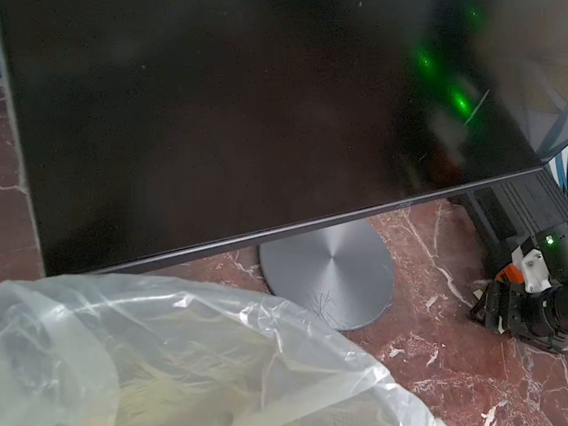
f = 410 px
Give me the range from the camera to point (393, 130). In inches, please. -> 11.2 inches
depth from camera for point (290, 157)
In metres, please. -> 0.264 metres
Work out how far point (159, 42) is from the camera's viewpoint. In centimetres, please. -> 16.9 centimetres
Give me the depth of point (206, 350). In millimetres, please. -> 218 millimetres
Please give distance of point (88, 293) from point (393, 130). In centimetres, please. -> 20.4 centimetres
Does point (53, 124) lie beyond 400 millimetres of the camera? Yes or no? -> no
